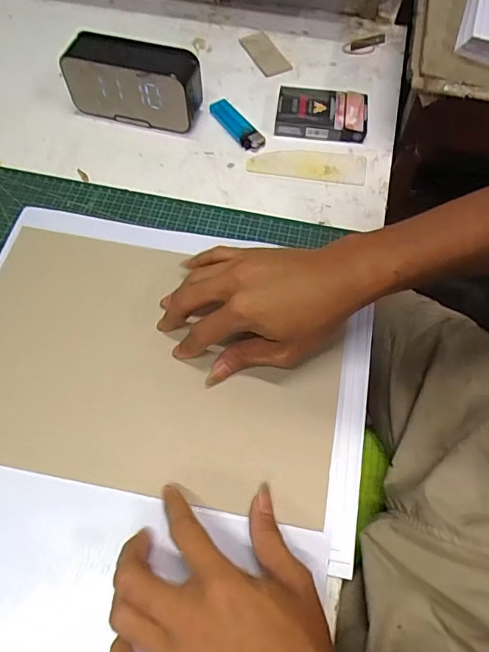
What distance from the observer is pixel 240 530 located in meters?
0.327

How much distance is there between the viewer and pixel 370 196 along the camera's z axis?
48.7cm

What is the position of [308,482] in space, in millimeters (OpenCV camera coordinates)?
(47, 114, 348)

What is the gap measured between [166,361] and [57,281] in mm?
130

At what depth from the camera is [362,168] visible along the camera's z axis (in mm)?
502

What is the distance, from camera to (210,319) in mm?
343

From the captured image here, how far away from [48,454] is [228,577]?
171 millimetres

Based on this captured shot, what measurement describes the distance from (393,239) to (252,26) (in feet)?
1.537

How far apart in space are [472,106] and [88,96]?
398 millimetres

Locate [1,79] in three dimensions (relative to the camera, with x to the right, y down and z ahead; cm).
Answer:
(-29.6, -30.1, 58.2)

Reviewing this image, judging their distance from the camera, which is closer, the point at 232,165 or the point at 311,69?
the point at 232,165

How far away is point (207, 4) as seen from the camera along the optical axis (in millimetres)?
662

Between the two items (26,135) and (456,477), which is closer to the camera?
(456,477)

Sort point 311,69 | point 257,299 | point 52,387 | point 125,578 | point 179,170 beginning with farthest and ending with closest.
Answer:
point 311,69 > point 179,170 > point 52,387 > point 257,299 > point 125,578

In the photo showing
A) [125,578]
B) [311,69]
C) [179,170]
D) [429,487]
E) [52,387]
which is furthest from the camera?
[311,69]

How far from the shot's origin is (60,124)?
54.3 cm

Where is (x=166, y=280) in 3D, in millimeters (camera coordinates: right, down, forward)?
(-70, -41, 425)

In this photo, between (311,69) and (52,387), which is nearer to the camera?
(52,387)

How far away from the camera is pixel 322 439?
1.195ft

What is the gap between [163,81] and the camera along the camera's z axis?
48.0cm

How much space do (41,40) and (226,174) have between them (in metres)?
0.352

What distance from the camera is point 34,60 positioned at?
1.997ft

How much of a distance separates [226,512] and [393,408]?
0.275m
